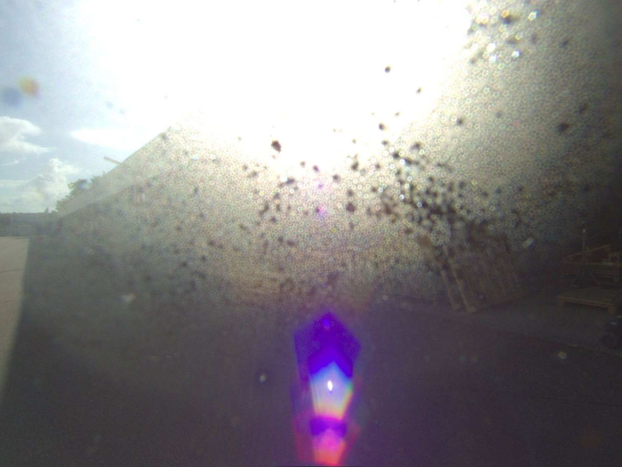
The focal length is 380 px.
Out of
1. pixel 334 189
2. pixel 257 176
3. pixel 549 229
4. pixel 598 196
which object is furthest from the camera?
pixel 257 176

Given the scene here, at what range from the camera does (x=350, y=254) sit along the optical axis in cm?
830

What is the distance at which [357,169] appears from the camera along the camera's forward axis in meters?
10.0

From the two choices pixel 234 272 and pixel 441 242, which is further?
pixel 234 272

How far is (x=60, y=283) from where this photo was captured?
10319 millimetres

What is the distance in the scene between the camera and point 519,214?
37.5 feet

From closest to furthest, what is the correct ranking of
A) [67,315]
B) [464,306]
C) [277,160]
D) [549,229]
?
[464,306], [67,315], [549,229], [277,160]

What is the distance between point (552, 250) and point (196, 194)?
101 ft

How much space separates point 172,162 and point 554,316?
1545 cm

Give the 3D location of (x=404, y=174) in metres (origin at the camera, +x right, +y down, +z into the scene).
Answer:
(2.14, -1.29, 8.69)

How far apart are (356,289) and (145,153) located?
56.0ft

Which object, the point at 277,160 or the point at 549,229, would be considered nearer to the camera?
the point at 549,229

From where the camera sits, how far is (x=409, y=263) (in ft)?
23.3

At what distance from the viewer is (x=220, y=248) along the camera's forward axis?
15.6 meters

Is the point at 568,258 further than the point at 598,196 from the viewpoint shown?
No

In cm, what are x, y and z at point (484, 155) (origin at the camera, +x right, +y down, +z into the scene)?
(782, -338, 1706)

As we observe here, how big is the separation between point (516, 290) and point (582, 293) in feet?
3.25

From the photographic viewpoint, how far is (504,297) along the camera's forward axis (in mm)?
6614

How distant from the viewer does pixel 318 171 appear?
23.8 meters

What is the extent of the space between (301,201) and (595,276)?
9705 mm

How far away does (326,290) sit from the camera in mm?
8062

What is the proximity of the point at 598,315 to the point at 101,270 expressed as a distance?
13931 millimetres

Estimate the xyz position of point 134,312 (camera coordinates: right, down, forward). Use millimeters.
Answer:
(-3036, 1309, 6633)
